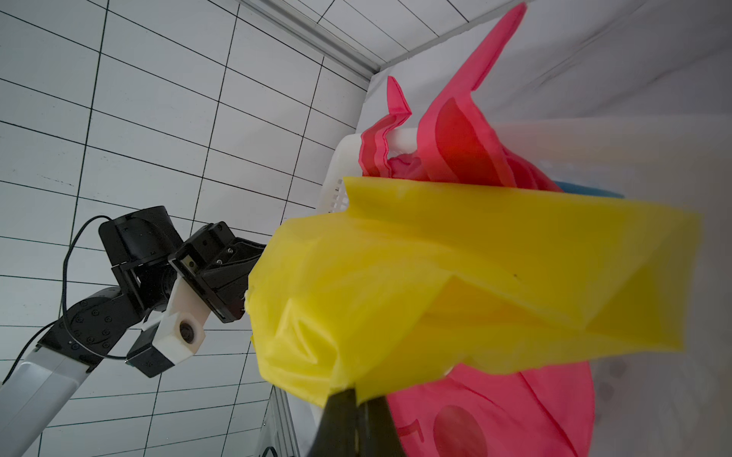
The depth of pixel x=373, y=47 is 0.508 meters.
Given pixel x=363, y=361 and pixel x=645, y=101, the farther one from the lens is pixel x=645, y=101.
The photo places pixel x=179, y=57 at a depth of 0.440 meters.
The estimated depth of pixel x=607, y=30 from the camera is 0.202 meters.
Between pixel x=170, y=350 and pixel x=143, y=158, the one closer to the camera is pixel x=170, y=350.
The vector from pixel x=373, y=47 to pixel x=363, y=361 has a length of 0.572 meters.
